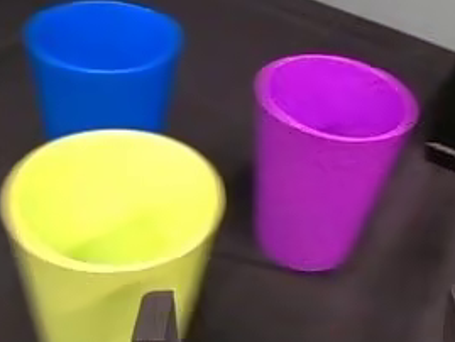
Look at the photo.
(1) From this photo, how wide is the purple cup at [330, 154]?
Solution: 2.2 in.
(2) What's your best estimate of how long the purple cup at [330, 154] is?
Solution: 3.7 in.
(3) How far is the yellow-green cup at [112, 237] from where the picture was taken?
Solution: 9.6 in.
